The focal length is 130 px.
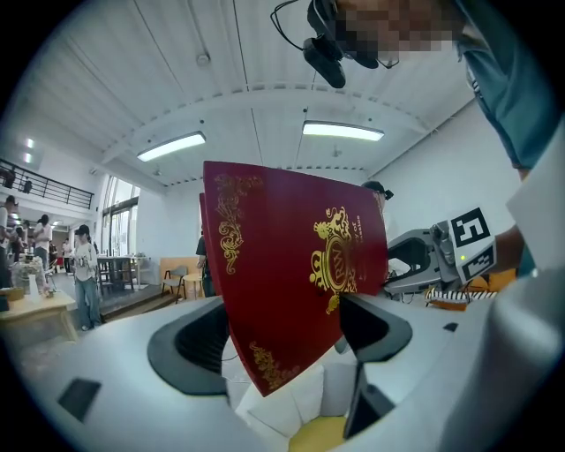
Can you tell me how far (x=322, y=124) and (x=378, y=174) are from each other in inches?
89.01

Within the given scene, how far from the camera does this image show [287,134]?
1797 millimetres

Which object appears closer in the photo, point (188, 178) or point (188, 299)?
point (188, 299)

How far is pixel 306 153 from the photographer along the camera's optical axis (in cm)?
230.6

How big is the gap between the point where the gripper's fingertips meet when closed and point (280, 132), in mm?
2197

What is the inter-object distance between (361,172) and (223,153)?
3.11 m

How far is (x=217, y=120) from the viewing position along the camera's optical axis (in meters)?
1.34

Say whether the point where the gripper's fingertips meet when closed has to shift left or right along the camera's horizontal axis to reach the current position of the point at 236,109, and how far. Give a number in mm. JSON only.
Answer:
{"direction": "left", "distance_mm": 570}

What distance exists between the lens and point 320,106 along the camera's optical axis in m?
1.20

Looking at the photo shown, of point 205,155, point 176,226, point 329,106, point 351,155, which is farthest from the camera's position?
point 176,226

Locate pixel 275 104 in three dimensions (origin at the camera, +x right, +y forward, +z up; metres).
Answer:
(-0.089, 1.236, 1.443)

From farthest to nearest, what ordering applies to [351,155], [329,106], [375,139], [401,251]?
[351,155]
[375,139]
[329,106]
[401,251]

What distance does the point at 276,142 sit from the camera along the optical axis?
6.439 ft

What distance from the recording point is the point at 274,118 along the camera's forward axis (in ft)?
4.81

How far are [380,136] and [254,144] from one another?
6.123 feet

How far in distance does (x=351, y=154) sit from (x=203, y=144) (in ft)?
8.91

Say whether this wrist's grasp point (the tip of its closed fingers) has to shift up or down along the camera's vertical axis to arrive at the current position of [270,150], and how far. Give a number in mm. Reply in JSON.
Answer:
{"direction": "up", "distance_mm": 1412}

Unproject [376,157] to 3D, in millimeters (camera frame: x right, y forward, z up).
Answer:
(1985, 2317, 1493)

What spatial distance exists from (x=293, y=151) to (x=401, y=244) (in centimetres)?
250.4

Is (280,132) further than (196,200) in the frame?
No

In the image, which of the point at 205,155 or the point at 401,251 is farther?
the point at 205,155

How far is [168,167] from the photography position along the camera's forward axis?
204.0cm

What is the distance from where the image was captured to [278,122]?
153.8 cm

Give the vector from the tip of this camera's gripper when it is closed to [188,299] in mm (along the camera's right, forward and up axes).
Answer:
(-2047, 2187, -1505)

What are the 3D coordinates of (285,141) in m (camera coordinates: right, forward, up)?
(0.034, 1.956, 1.400)

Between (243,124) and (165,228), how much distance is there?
9.796 ft

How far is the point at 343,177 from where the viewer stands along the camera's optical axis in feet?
9.53
